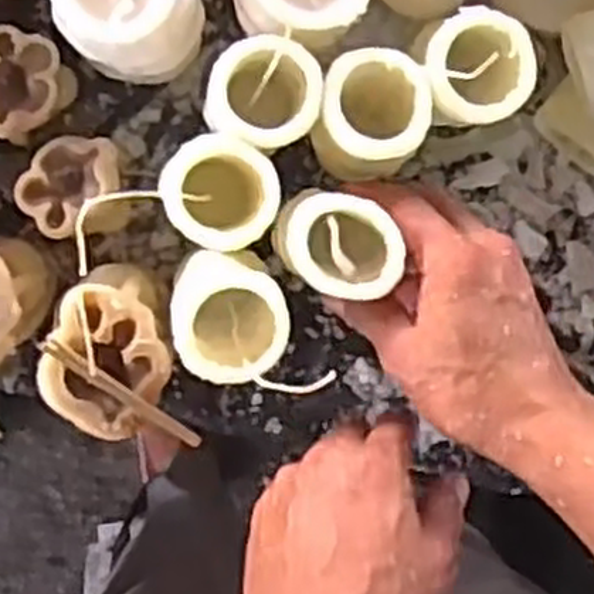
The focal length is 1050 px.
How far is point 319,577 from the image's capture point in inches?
17.76

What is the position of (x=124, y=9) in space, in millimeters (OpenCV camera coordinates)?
(-77, -129, 466)

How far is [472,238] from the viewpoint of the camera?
481 millimetres

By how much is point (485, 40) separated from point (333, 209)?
0.104 m

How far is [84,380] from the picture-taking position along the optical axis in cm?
50.4

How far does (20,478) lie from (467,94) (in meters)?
0.935

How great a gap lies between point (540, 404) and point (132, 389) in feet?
0.623

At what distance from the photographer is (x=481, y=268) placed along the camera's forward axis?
1.537 ft

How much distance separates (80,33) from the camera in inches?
18.58

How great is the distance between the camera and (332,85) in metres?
0.472

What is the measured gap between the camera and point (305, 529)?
0.466 meters

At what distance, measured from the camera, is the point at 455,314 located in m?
0.465

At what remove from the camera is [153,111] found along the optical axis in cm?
56.9

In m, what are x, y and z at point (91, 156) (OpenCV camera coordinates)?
(-0.099, -0.068, 0.510)

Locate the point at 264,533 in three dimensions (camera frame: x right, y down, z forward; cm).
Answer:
(-1.4, 10.5, 48.4)
